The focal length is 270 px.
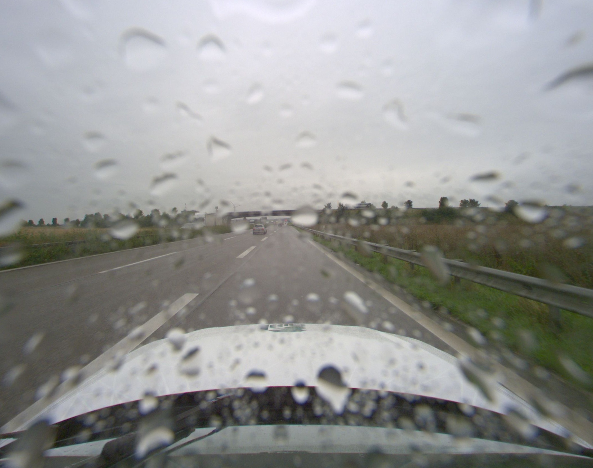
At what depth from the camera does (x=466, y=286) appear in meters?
5.95

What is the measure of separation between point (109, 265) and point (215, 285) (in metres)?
6.39

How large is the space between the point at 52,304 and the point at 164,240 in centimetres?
1811

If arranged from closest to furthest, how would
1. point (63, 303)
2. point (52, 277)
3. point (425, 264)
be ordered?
point (63, 303) < point (425, 264) < point (52, 277)

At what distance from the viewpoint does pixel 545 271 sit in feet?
25.2

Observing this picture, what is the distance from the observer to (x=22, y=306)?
484 cm

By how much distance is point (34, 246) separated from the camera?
10724mm

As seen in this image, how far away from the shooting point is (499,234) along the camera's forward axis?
10.0m

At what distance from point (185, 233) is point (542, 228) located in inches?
1064

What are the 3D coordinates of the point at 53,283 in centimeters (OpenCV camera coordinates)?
(-631, 128, 673)

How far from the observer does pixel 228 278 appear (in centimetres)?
743

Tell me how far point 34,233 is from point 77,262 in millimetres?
2963

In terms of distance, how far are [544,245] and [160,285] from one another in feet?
32.0

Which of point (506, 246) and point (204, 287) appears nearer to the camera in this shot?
point (204, 287)

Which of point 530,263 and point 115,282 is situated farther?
point 530,263

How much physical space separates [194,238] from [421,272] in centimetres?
2567

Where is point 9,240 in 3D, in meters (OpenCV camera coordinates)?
(-11.47, 0.25, 10.16)

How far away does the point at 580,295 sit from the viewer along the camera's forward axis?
19.3 feet

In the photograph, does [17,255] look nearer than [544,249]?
No

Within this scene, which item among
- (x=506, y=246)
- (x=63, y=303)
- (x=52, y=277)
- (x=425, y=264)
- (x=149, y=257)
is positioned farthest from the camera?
(x=149, y=257)

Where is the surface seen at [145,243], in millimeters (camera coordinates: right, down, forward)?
(-10974, 659, 19074)

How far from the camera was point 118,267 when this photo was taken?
9.33 meters

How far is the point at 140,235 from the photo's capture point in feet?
64.2
